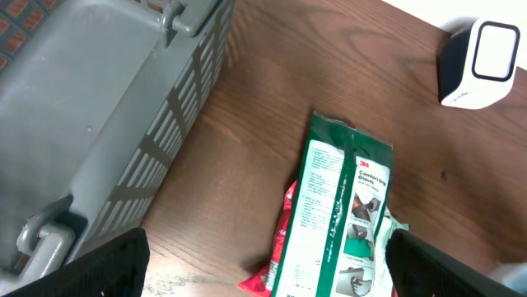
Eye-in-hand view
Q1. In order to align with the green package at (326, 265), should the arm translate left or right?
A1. Right

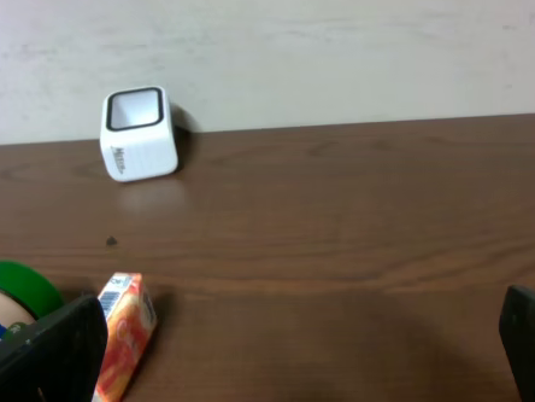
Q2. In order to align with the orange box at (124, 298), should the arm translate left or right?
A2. Left

